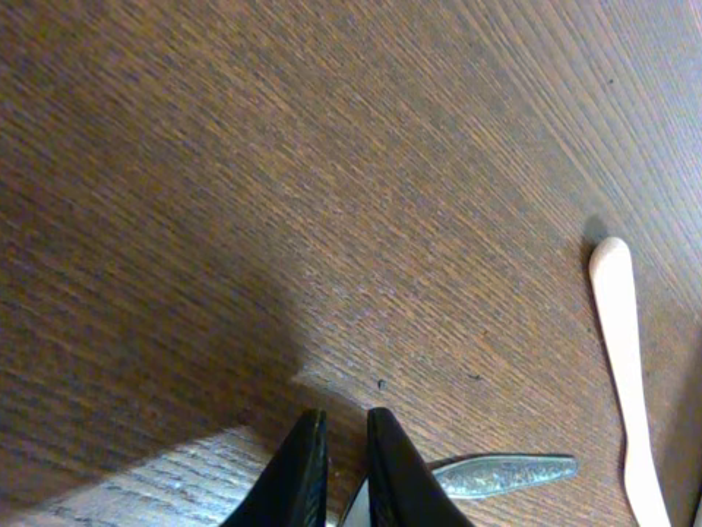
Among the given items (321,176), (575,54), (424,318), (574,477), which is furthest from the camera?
(574,477)

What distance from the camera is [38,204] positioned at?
0.07m

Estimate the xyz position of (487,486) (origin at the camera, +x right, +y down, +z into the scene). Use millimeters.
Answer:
(43, 70, 147)

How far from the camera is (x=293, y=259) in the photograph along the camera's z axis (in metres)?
0.10

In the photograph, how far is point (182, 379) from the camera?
89 millimetres

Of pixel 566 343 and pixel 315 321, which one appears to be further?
pixel 566 343

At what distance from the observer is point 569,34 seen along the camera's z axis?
0.500ft

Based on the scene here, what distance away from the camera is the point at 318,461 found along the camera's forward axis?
7.8cm

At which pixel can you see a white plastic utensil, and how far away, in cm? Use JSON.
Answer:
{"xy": [620, 352], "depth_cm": 18.8}

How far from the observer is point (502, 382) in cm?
14.7

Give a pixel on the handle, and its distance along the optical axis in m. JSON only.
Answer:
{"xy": [503, 473], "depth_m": 0.151}

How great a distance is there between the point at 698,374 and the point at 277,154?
0.848 ft

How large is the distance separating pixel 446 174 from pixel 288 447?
0.08 meters

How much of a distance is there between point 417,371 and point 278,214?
0.06m

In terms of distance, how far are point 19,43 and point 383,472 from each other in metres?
0.08

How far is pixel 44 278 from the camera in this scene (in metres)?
0.07

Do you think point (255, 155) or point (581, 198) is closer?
point (255, 155)

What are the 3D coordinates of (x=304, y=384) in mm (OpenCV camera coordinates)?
(-10, 27, 105)

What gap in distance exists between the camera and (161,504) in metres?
0.09
